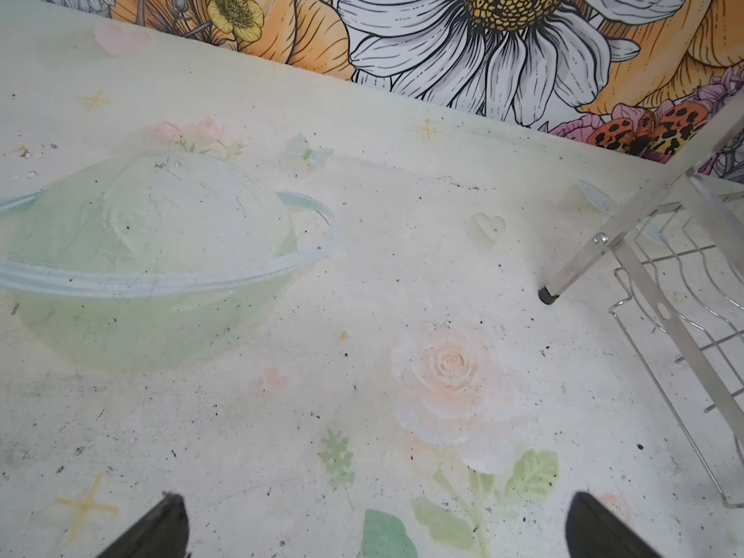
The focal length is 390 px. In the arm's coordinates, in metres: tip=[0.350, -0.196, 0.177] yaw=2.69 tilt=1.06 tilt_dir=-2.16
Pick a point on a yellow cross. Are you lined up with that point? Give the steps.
Yellow cross: at (87, 505)
Where the gripper would land if lowered vertically: (312, 548)
Offset right in the picture ≈ -0.124 m
Offset up in the picture ≈ 0.020 m
Picture right, in the arm's axes = (cos(yaw), sin(yaw)) = (cos(2.69), sin(2.69)) = (-0.900, 0.436)
Picture up, in the arm's axes = (-sin(yaw), cos(yaw)) = (-0.436, -0.900)
Move = offset right × picture right + offset up × picture up = -0.124 × (-0.900, 0.436) + 0.020 × (-0.436, -0.900) = (0.103, -0.072) m
Goal = tip + move = (0.350, -0.196) + (0.103, -0.072) = (0.453, -0.268) m
Distance to move = √(0.103² + (-0.072)²) = 0.126 m
Lined up (within 0.02 m)? 0.126 ≥ 0.02, so no
